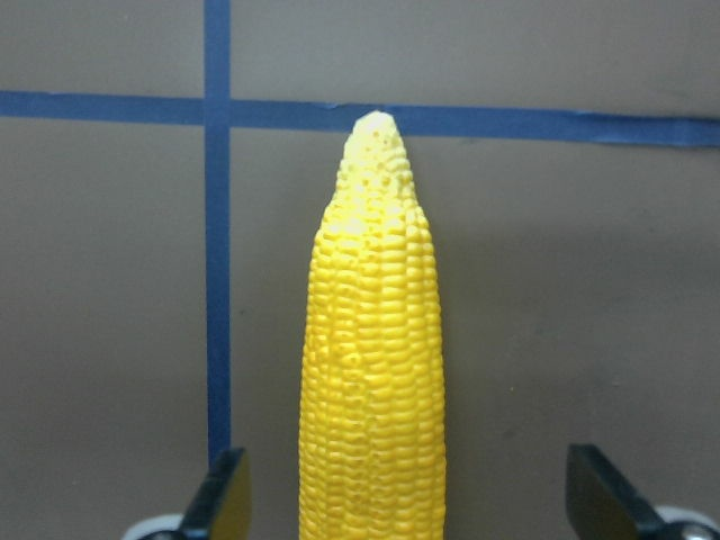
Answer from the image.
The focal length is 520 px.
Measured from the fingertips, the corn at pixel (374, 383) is 2.7 cm away.
